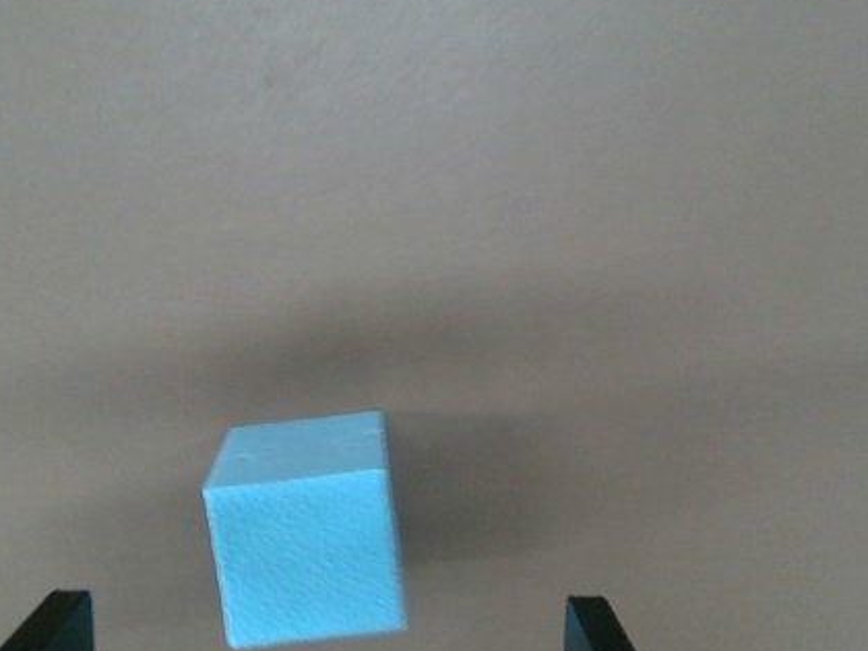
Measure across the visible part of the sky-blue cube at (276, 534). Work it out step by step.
Physical span ≈ 4.8 cm
Edges: (212, 542), (395, 520)
Span in the image = √((395 - 212)² + (542 - 520)²) = 184 px
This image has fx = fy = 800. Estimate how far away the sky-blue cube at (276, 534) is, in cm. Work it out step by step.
Depth = focal length × physical span / span in the image = 800 × 4.8 / 184 = 20.9 cm
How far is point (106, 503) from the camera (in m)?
0.300
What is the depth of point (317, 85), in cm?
27.2
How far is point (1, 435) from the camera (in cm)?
29.3
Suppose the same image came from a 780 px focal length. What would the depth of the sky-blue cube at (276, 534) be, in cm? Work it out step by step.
Depth = focal length × physical span / span in the image = 780 × 4.8 / 184 = 20.3 cm
